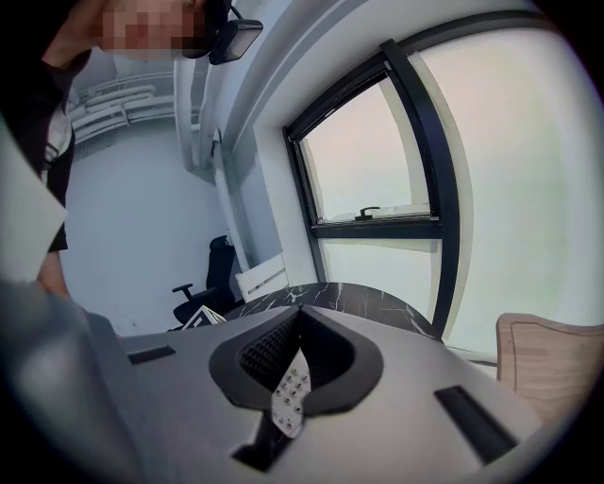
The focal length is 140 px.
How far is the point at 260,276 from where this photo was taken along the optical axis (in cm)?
79.2

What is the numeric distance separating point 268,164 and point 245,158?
1.208 feet

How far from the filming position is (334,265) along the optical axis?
3.868ft

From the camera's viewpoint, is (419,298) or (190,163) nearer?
(419,298)

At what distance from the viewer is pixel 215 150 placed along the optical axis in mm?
1244

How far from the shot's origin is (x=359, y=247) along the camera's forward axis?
93.4 cm

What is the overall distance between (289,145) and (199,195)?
1305mm

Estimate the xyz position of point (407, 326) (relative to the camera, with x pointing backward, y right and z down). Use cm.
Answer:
(-30.8, 29.0, 24.4)

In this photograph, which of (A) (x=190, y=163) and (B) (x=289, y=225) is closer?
(B) (x=289, y=225)

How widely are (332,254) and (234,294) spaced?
120.2cm

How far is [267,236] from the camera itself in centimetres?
119.3

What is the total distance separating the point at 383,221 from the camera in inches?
28.14

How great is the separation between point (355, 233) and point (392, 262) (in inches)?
11.42

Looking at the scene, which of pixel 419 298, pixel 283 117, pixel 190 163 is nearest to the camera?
pixel 419 298

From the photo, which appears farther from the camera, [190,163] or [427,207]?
[190,163]

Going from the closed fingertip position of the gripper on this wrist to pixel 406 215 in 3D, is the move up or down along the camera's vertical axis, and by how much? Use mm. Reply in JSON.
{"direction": "up", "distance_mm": 177}

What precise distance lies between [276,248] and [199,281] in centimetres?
126.8

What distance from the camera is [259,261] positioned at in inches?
65.26

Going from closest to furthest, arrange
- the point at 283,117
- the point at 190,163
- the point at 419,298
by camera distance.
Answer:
the point at 419,298 < the point at 283,117 < the point at 190,163

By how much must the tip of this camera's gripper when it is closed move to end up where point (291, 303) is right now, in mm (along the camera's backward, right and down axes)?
(-468, -43, 223)

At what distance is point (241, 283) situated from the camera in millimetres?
681

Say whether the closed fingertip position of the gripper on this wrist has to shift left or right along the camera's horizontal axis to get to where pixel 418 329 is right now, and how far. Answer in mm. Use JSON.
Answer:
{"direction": "right", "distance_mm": 318}

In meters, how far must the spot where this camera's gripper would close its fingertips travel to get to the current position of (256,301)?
0.647

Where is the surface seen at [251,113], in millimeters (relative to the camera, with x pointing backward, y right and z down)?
(-852, -393, -957)

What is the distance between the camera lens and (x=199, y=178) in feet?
4.960

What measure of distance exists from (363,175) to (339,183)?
0.627 ft

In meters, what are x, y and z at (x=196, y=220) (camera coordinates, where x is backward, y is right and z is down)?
(-1.523, -1.312, -0.224)
